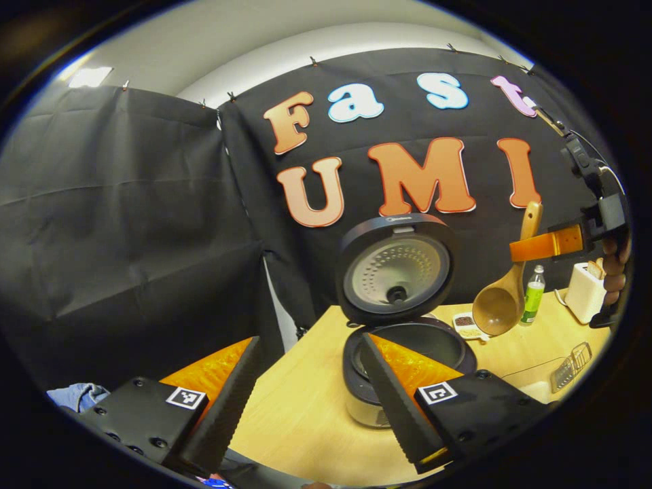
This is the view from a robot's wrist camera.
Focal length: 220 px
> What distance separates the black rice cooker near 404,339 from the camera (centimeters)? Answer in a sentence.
The camera is separated from the black rice cooker near 404,339 by 39.7 cm.
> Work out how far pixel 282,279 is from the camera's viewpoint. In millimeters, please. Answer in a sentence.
The depth of pixel 282,279 is 1179 mm.
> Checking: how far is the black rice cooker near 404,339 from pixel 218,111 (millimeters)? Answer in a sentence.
Measured point to point, the black rice cooker near 404,339 and pixel 218,111 are 1506 mm apart.
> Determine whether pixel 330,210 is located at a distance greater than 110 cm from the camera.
no
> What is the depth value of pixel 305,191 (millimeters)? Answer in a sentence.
From the lens, pixel 305,191 is about 925 mm away.
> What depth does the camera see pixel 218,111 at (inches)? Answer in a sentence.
Seen from the camera, pixel 218,111 lies at a depth of 37.7 in.
